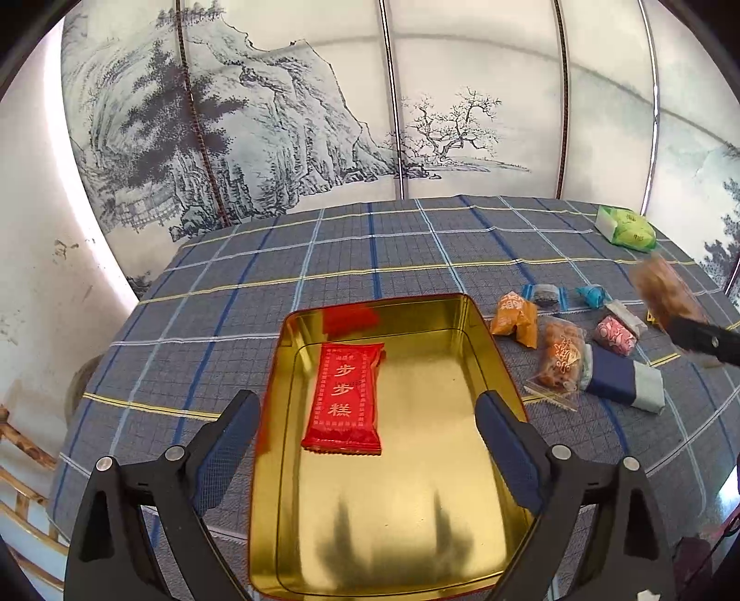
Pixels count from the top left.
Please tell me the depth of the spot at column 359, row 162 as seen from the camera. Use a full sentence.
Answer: The distance from the camera to the spot at column 359, row 162 is 65.2 centimeters.
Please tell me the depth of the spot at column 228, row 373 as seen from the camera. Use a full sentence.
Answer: The distance from the camera to the spot at column 228, row 373 is 27.5 centimeters.
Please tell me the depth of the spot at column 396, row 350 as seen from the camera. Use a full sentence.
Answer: The distance from the camera to the spot at column 396, row 350 is 27.6 centimeters.
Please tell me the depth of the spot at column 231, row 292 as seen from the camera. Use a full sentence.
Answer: The distance from the camera to the spot at column 231, row 292 is 39.3 centimeters.
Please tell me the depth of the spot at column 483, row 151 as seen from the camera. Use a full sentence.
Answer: The distance from the camera to the spot at column 483, row 151 is 62.5 centimeters.
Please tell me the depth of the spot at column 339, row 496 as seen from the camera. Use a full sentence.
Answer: The distance from the camera to the spot at column 339, row 496 is 17.7 centimeters.
